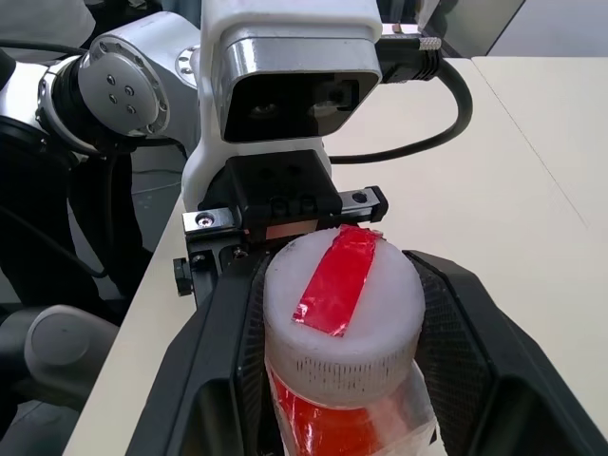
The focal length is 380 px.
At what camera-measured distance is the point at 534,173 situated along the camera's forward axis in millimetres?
385

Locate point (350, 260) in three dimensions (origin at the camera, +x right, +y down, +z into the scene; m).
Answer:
(0.012, 0.007, 0.085)

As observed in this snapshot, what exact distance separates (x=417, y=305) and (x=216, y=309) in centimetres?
4.2

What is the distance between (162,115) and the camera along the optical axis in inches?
7.91

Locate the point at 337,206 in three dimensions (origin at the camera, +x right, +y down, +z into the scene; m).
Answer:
(0.013, -0.007, 0.124)

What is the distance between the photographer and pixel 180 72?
0.181 meters

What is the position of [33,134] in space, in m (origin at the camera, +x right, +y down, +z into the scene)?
(-0.184, -0.065, 0.256)

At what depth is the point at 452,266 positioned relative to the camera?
3.22 inches

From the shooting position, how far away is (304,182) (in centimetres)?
12.7

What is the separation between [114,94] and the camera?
0.205m

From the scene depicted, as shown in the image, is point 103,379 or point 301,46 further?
point 103,379

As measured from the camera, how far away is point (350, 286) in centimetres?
8.0

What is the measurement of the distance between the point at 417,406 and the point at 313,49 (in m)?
0.093

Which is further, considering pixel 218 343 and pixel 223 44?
pixel 223 44

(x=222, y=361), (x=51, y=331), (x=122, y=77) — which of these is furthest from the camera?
(x=51, y=331)

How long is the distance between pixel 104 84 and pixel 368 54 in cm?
17.3

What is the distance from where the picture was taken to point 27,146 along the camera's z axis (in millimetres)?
258

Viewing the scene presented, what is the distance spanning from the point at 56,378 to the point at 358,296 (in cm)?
41.5

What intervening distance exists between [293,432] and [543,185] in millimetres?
384

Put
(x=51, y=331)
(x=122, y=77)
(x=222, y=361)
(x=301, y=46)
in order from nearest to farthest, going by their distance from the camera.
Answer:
(x=222, y=361) → (x=301, y=46) → (x=122, y=77) → (x=51, y=331)

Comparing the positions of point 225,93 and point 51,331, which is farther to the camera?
point 51,331

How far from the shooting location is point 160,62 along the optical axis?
18.1 cm

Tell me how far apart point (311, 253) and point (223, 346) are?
0.033m
